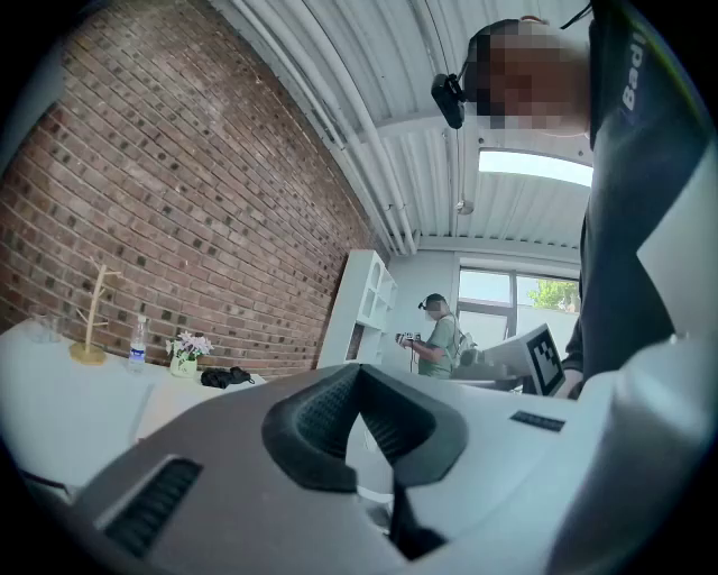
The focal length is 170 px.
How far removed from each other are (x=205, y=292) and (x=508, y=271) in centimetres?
355.5

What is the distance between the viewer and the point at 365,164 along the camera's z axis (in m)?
1.305

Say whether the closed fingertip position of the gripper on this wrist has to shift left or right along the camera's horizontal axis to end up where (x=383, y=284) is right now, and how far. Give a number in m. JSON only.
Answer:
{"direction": "right", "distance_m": 0.275}

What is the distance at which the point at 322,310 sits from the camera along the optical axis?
1.453 meters

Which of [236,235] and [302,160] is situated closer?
[236,235]

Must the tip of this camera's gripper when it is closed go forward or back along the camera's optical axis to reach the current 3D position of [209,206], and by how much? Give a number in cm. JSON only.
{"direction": "forward", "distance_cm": 49.6}

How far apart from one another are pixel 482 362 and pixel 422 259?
2644 millimetres

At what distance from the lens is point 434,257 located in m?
2.526

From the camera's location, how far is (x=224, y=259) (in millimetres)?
722

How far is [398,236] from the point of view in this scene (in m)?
2.206

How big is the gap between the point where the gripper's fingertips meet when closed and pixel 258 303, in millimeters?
1009

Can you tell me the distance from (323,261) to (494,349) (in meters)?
1.360

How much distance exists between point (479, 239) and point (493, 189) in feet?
3.037

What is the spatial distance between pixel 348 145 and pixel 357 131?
0.486ft

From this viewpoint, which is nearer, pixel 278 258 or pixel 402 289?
pixel 278 258

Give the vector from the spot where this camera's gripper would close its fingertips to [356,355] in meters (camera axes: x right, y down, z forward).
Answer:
(-0.029, 0.799, 1.805)

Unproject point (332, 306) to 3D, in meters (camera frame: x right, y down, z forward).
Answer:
(-0.238, 0.212, 1.573)

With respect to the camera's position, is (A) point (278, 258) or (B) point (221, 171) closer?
(B) point (221, 171)

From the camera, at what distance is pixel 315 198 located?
122.4cm

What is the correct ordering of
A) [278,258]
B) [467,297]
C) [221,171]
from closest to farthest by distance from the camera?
1. [221,171]
2. [278,258]
3. [467,297]

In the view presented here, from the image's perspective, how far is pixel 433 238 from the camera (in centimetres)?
256.5

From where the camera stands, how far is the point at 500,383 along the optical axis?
0.319 ft

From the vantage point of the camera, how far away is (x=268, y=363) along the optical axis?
0.996m

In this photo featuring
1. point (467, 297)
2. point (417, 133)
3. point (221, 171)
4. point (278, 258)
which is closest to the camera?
point (221, 171)

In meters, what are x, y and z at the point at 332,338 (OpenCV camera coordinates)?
(-0.214, 0.465, 1.383)

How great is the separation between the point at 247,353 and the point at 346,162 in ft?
5.566

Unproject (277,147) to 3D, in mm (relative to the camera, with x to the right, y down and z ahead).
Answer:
(-511, -867, 849)
